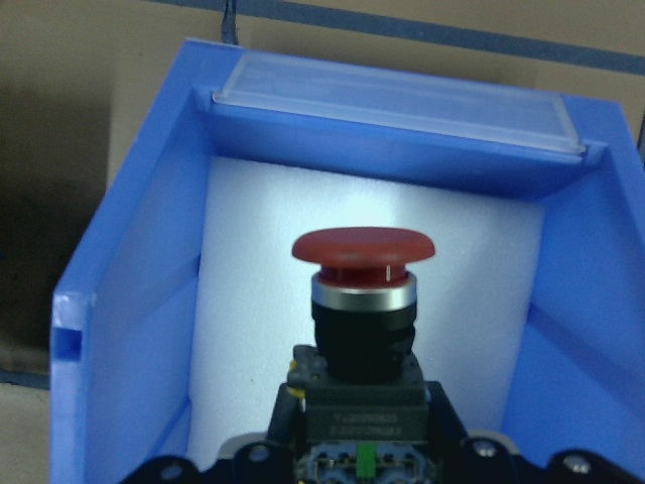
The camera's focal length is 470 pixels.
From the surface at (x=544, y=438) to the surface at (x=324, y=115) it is 18 cm.
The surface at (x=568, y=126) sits 20 cm from the camera.
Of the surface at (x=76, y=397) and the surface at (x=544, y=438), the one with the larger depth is the surface at (x=544, y=438).
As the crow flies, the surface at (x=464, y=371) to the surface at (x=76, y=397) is 19 cm.
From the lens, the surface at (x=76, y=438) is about 14 cm away.
